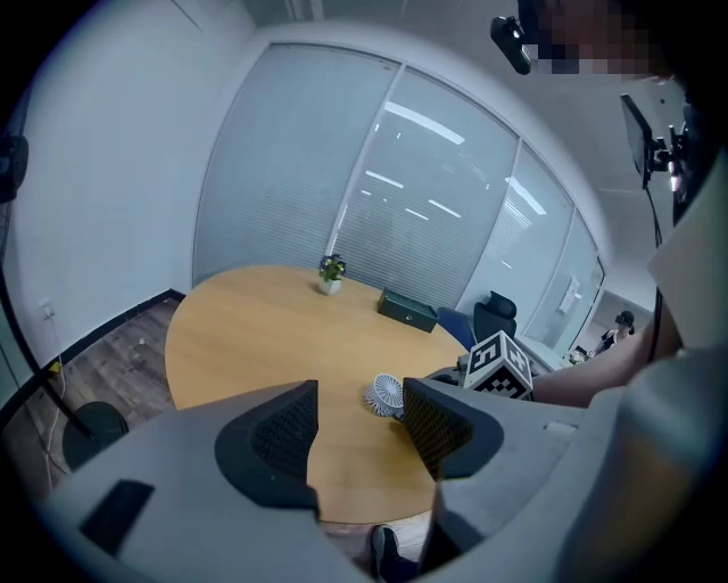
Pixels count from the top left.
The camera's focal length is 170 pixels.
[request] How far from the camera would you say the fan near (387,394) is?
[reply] Roughly 27.3 centimeters
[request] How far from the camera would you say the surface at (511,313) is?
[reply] Roughly 124.3 centimeters
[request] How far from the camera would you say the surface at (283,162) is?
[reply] Roughly 96.0 centimeters
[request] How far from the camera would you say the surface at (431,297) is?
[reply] Roughly 134.1 centimeters
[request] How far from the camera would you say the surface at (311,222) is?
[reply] Roughly 110.7 centimeters
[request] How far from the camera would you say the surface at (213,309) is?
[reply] Roughly 34.3 centimeters
